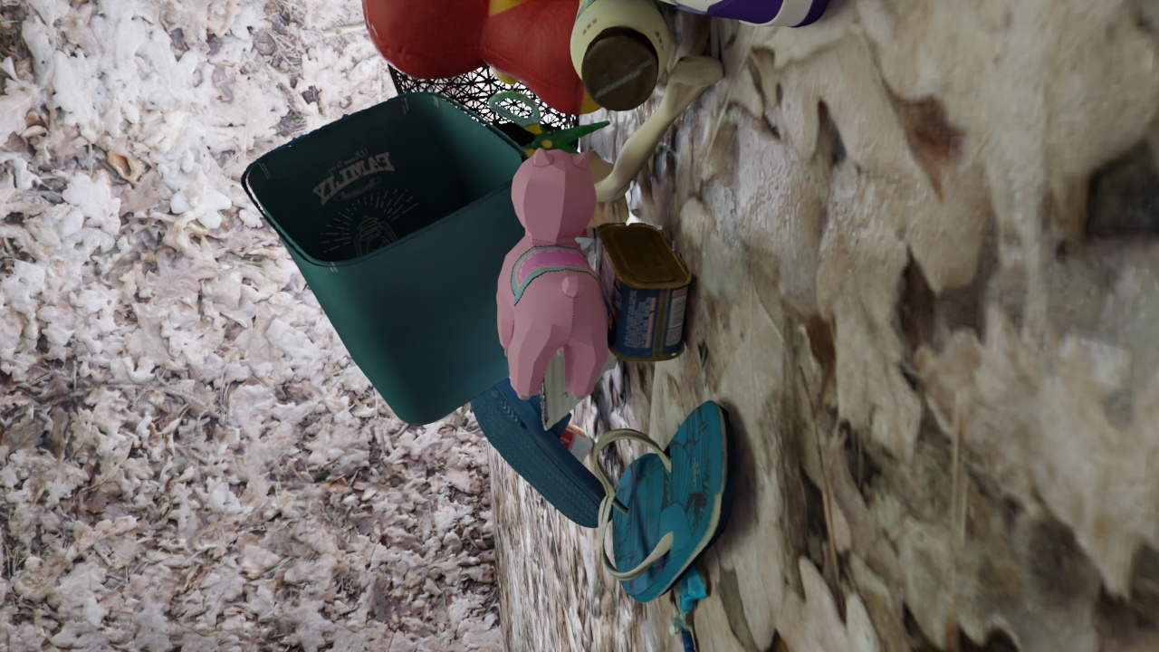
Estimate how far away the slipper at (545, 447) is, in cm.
86.3
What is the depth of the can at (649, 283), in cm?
57.9
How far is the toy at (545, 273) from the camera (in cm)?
56.5
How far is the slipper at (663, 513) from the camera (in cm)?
59.5
